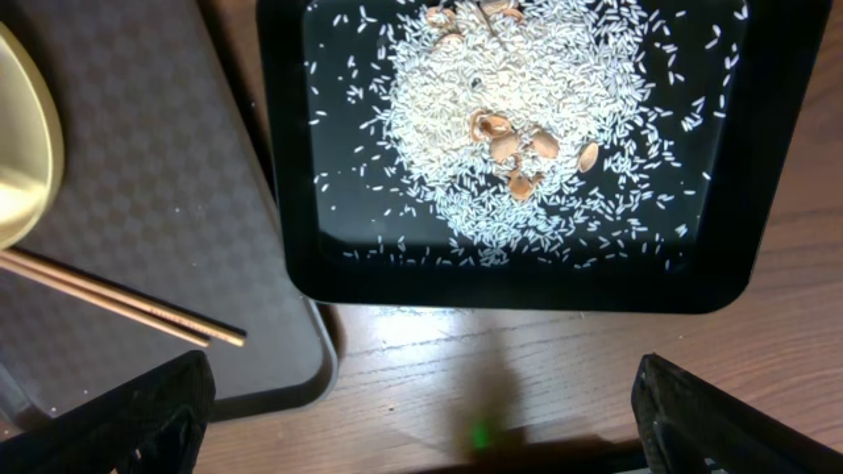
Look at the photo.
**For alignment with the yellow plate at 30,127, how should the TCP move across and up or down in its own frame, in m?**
0.256 left and 0.020 up

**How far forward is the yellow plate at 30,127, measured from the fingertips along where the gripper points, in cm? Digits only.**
20.9

